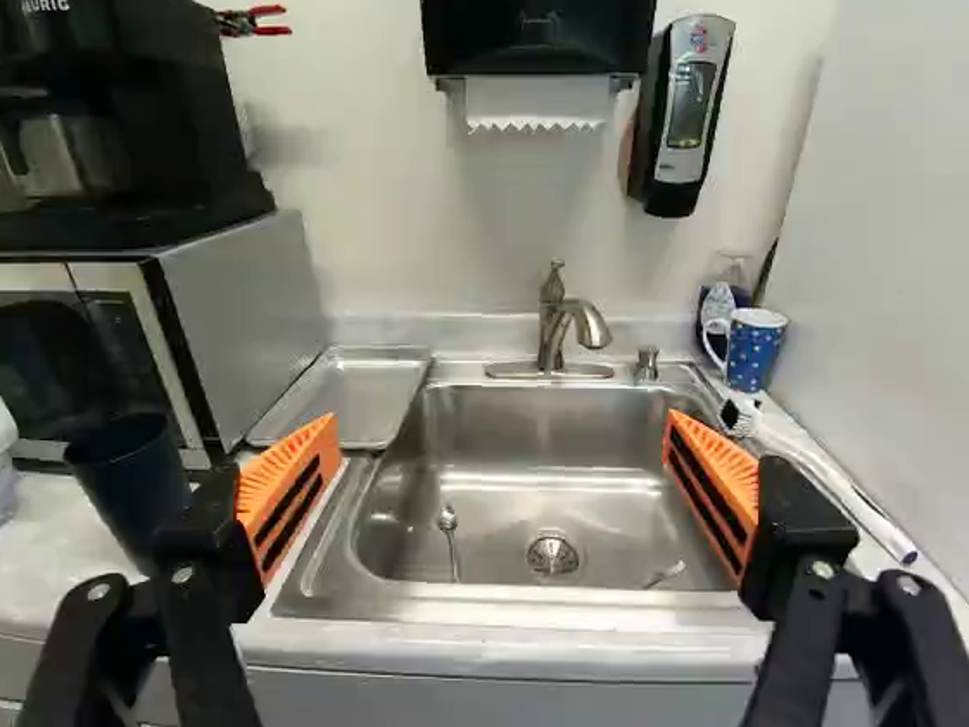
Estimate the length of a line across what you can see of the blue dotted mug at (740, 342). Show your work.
Actual span ≈ 14.7 cm
Edges: (728, 384), (750, 308)
Span in pixels = sqrt((750 - 728)^2 + (384 - 308)^2) = 79 px
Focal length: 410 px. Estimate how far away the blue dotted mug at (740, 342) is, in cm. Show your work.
Distance = focal length * actual span / span in pixels = 410 * 14.7 / 79 = 76.3 cm
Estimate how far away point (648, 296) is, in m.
0.880
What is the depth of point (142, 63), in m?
0.475
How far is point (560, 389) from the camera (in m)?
0.804
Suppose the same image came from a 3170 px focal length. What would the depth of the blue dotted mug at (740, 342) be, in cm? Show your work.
Distance = focal length * actual span / span in pixels = 3170 * 14.7 / 79 = 589.9 cm
